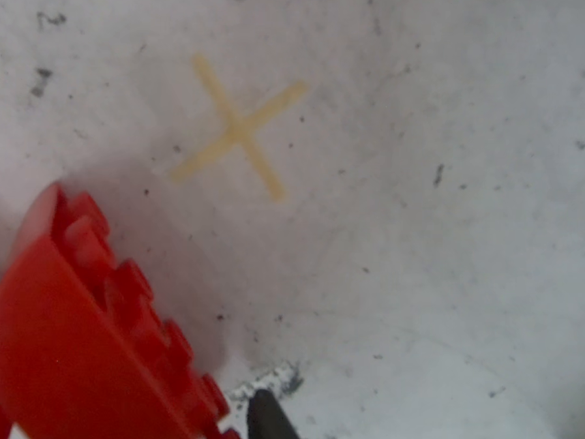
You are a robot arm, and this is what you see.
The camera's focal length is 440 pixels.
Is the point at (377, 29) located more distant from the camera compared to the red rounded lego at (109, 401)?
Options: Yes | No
Yes
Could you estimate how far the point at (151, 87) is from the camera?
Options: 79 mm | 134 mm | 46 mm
79 mm
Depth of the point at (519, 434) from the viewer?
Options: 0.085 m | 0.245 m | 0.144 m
0.144 m
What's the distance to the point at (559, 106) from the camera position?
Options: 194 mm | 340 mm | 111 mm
111 mm
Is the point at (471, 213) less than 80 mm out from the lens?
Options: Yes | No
No
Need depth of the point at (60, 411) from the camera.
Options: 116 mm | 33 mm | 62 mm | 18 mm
62 mm
